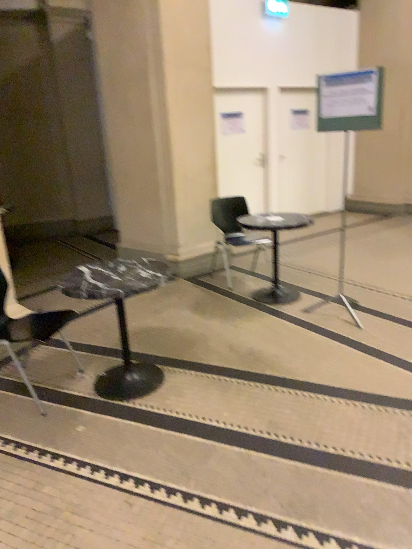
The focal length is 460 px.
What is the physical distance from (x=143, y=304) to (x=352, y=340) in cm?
180

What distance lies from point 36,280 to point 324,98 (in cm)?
312

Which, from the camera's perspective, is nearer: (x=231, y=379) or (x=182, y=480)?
(x=182, y=480)

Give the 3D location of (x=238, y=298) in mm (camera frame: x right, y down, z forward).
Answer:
(301, 270, 4152)

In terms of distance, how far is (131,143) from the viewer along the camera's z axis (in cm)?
466

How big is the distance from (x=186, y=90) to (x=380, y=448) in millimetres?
3675

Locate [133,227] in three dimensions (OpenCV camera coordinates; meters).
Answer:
(-0.78, -0.44, 4.93)

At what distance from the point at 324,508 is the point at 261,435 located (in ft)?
1.66

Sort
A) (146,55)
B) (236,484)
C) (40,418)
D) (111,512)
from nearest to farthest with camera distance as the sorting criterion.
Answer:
(111,512) → (236,484) → (40,418) → (146,55)

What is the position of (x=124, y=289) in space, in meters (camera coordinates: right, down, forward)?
(-0.46, 0.12, 2.59)

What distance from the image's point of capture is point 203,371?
2924 mm

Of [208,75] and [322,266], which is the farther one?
[322,266]

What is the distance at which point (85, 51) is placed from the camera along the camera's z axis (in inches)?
184

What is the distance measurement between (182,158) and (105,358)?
2.38 m

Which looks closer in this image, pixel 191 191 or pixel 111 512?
pixel 111 512

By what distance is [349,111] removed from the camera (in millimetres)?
3248

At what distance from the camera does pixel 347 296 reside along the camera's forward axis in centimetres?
411

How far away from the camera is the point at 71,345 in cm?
327

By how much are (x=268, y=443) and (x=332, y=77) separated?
8.27ft

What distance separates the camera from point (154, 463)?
2.15m

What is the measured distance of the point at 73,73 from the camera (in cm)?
483

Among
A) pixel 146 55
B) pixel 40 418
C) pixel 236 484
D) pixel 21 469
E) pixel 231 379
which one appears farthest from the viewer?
pixel 146 55

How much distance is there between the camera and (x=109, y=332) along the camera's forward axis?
3480 mm
